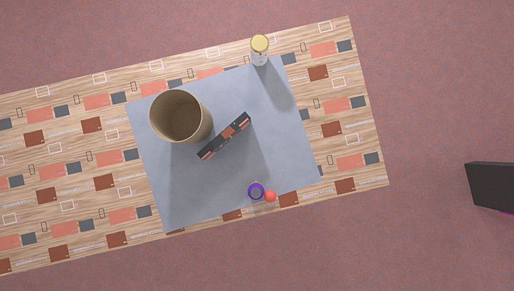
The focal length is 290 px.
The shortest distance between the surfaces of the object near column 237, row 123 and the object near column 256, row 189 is 5.6 in.
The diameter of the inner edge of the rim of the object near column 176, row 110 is 5.2 in.
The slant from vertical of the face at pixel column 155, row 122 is 0°.
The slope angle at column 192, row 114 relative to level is 0°.
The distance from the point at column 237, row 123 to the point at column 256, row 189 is 7.5 in.
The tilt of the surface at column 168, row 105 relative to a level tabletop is 89°.
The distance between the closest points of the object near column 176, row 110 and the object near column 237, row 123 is 1.2 in.
